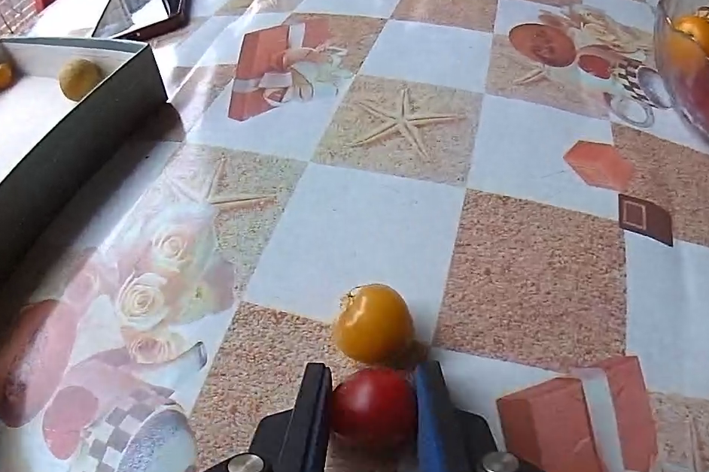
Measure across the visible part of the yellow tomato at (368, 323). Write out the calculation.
True size ≈ 2.1 cm
Edges: (333, 323), (412, 323)
Size in the image = 412 − 333 = 79 px
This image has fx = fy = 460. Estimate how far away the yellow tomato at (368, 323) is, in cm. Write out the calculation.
Distance from the camera = focal length × true size ÷ size in the image = 460 × 2.1 ÷ 79 = 12.2 cm
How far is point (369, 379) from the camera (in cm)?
11.4
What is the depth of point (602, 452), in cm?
11.4
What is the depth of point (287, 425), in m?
0.099
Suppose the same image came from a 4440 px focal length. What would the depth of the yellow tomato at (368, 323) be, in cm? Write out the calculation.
Distance from the camera = focal length × true size ÷ size in the image = 4440 × 2.1 ÷ 79 = 118.0 cm
